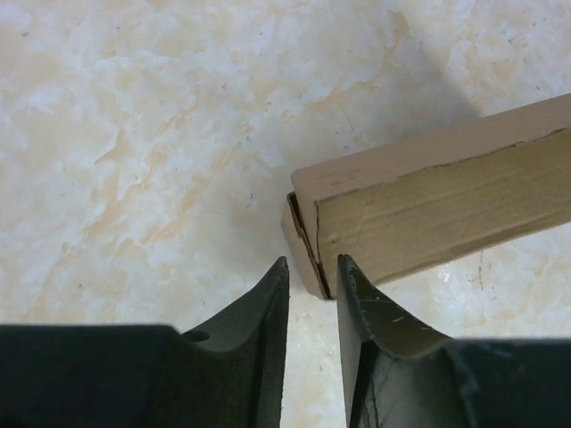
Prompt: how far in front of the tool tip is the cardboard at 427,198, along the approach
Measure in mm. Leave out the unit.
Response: 35

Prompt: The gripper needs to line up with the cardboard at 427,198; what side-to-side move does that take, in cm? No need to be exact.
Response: right: 5

